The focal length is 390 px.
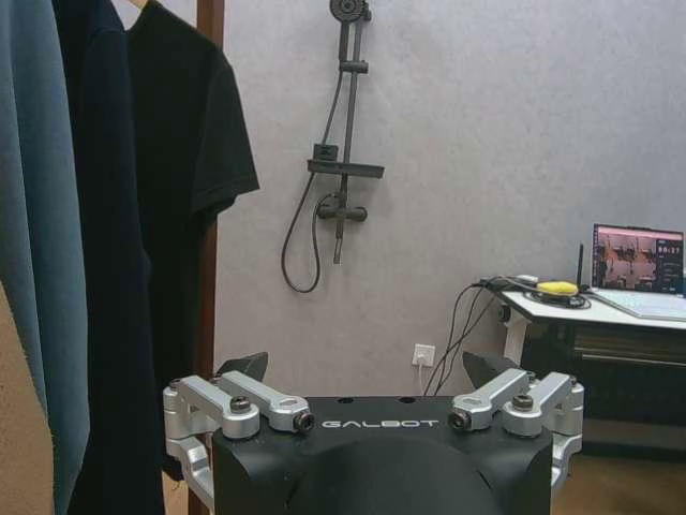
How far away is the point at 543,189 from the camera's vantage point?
1.42m

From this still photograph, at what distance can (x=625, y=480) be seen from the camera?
147.2cm

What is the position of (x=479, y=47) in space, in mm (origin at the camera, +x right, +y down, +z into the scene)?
(506, -720, 1350)

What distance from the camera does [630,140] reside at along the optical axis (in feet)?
4.56

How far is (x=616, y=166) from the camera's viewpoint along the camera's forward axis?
140.5 cm

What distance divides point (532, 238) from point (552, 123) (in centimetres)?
41.7

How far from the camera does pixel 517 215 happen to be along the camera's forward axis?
1.44 metres

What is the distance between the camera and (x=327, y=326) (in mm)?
1509

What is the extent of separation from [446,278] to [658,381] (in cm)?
80.3

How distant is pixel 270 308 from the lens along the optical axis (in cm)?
149.7

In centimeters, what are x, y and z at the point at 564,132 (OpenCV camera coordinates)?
(82.6, -43.6, 139.0)

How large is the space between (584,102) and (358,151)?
82.4 centimetres

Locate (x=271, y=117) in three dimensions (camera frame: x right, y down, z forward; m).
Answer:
(-0.225, -0.485, 1.386)

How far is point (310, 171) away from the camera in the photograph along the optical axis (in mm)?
1333

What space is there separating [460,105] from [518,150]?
0.877ft

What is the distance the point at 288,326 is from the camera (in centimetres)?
150.8

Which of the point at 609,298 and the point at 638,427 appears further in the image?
the point at 638,427

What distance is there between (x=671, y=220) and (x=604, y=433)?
0.88 metres

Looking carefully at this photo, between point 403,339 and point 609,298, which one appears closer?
point 609,298

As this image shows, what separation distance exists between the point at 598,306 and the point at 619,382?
0.38m
